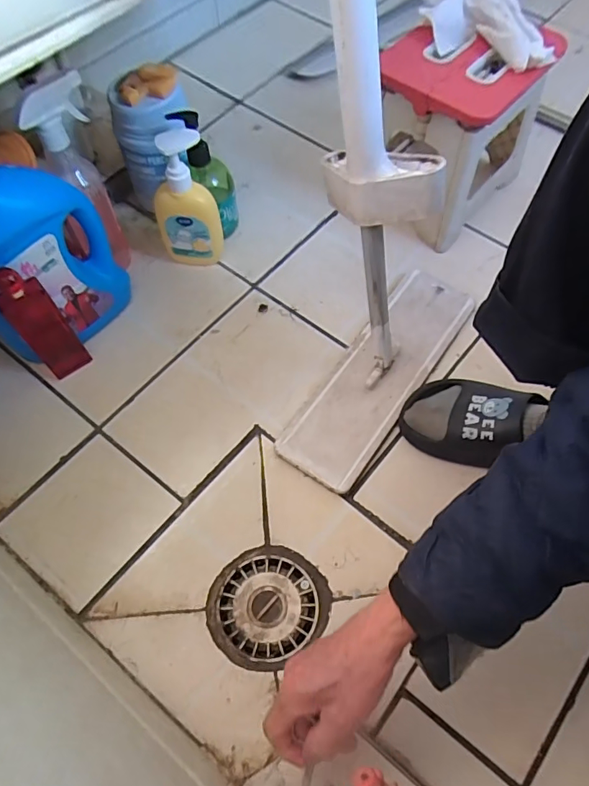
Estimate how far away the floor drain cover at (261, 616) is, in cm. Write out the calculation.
Edge pixels: (219, 649), (314, 565)
Real size ~ 14.3 cm
Apparent size = sqrt((314 - 219)**2 + (649 - 565)**2) = 127 px
Focal length ~ 470 px
Distance from the camera = focal length * real size / apparent size = 470 * 14.3 / 127 = 52.9 cm
